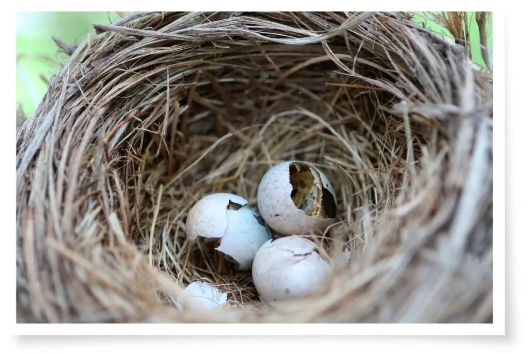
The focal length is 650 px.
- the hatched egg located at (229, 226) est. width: 18 millimetres.
